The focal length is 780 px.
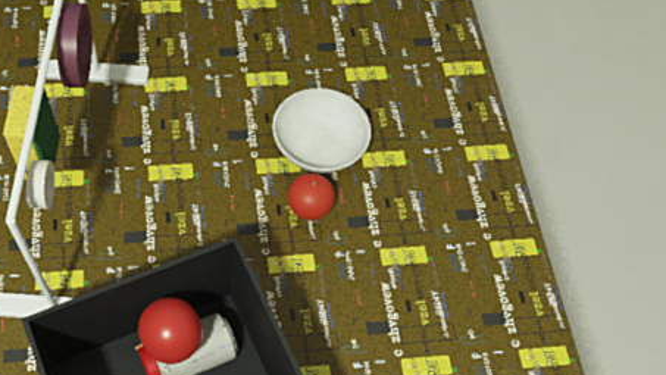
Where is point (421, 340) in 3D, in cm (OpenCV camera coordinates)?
(11.6, 20.5, 105.4)

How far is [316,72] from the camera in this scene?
1.252 meters

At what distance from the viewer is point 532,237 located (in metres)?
1.157

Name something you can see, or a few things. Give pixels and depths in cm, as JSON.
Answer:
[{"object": "bowl", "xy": [321, 130], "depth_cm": 119.4}]

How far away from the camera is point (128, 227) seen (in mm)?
1073

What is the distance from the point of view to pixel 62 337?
0.899 m

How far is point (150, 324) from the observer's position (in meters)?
0.859

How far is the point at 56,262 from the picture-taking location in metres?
1.031

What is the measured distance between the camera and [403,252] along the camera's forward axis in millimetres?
1116

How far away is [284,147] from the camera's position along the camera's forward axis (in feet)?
3.785
